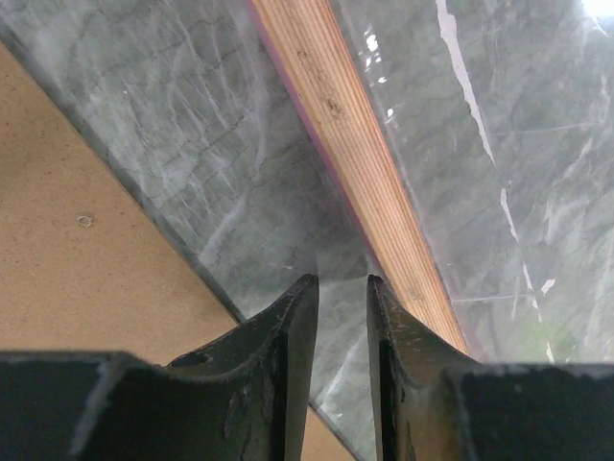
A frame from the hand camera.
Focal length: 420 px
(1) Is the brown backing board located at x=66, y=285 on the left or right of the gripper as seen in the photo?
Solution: left
